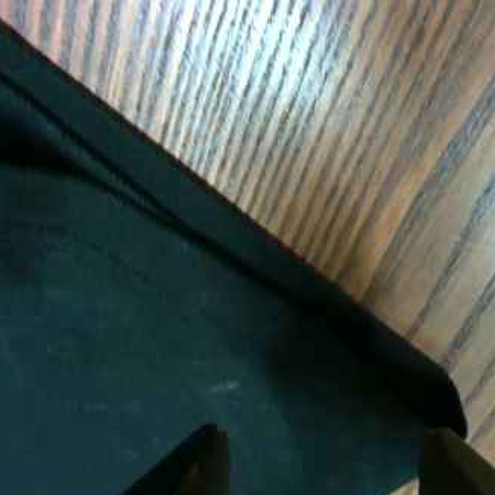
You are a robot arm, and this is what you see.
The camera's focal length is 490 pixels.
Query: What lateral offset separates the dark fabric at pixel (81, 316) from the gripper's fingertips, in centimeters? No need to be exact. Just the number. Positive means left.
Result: +6
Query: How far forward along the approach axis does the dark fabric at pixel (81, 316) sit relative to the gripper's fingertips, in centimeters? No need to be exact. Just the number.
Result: 4
